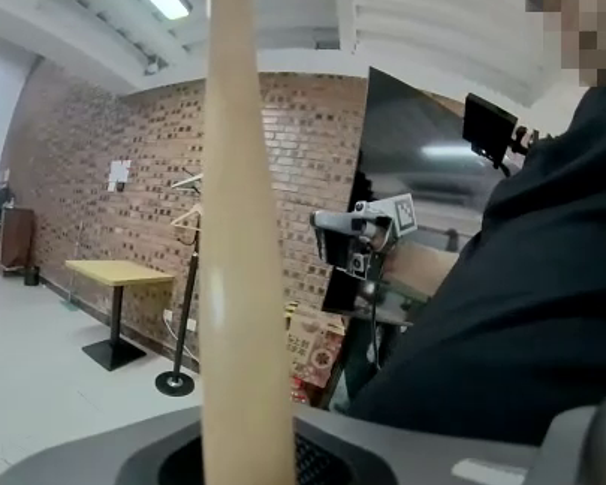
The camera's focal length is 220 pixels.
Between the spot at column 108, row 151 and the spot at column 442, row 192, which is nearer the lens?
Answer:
spot at column 442, row 192
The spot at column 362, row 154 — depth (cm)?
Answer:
59
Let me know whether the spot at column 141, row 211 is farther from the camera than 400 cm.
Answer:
nope
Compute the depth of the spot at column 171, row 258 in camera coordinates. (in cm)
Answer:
157
